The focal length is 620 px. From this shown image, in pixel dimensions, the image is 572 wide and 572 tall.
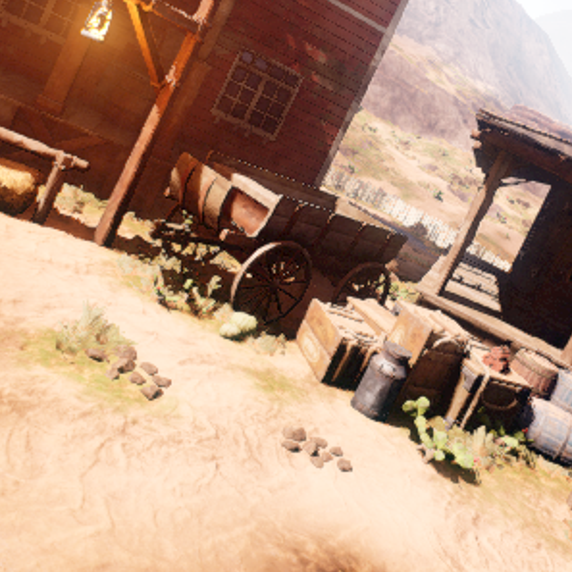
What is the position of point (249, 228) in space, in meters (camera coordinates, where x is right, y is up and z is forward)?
(-0.40, 0.76, 7.90)

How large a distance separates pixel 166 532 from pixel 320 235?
4.62 m

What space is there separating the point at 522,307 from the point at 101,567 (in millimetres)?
7757

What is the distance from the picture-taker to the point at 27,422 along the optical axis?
4.60 metres

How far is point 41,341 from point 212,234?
11.0 ft

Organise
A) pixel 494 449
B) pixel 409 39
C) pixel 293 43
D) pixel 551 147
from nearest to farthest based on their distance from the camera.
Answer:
pixel 494 449
pixel 551 147
pixel 293 43
pixel 409 39

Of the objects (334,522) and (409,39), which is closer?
(334,522)

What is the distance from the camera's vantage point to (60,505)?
13.2ft

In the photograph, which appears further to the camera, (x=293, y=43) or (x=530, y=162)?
(x=293, y=43)

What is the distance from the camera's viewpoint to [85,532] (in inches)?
153

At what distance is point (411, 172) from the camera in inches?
1446

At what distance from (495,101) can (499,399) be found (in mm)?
58553

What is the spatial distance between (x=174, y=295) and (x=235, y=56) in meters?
6.70

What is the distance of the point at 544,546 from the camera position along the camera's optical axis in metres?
5.76

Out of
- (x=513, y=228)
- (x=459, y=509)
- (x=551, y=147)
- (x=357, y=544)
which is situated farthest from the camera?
(x=513, y=228)

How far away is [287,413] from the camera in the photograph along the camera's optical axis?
20.3ft

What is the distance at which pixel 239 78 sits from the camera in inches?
500

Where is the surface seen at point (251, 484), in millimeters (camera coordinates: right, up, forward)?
(-196, -1417, 4898)

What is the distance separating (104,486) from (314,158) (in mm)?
10023

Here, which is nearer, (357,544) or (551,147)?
(357,544)

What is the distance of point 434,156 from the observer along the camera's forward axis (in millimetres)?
42691

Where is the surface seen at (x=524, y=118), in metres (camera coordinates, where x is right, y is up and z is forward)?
(23.60, 16.53, 56.17)

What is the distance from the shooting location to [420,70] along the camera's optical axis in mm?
53192
